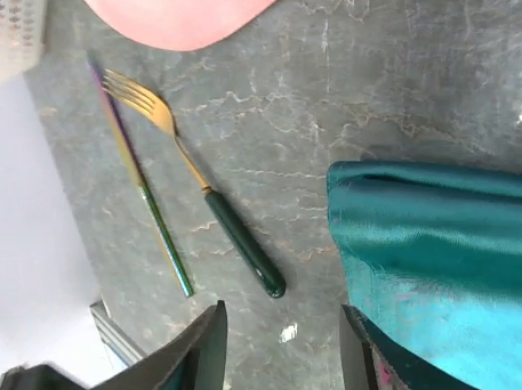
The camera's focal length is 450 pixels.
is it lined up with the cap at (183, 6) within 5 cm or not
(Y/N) N
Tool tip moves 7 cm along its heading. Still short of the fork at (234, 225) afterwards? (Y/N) Y
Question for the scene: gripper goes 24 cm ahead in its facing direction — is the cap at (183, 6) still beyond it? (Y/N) N
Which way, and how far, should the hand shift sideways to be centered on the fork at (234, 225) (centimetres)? 3.3 cm left
